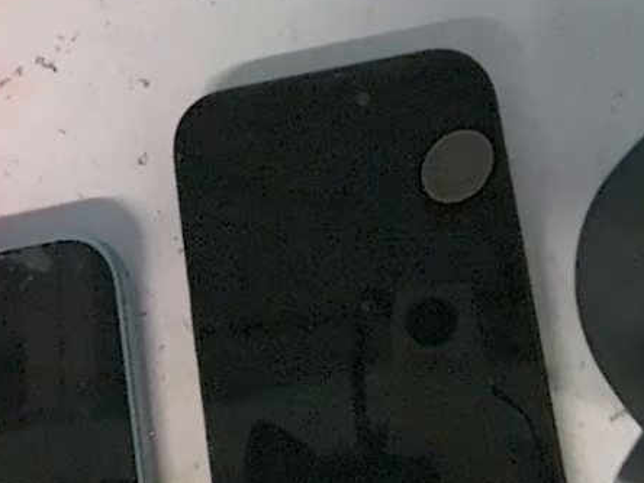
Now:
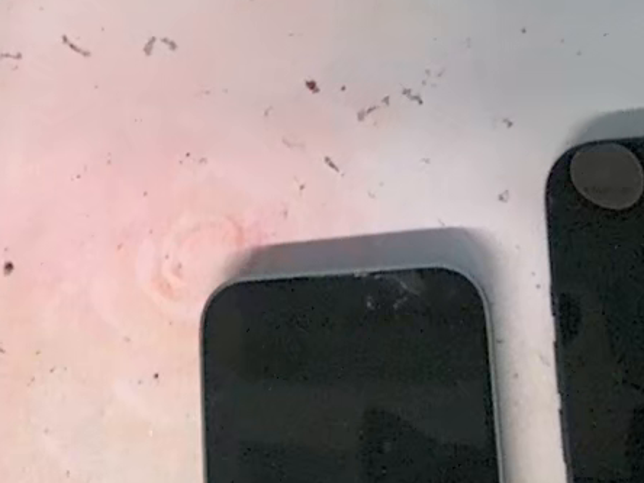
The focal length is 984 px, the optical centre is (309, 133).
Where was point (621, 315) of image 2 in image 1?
[255, 269]
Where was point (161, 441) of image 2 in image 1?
out of view
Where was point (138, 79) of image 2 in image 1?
out of view
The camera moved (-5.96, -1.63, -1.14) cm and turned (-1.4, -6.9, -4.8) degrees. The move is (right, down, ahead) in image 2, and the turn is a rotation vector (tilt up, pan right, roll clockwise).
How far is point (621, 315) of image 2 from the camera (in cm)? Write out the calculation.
Match in image 1: (255, 269)
Lens distortion: small, but non-square pixels can throw off triangulation
Estimated depth ≈ 22.6 cm
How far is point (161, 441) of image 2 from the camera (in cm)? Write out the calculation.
Match in image 1: out of view, so can't triangulate
Estimated depth ≈ 25.1 cm
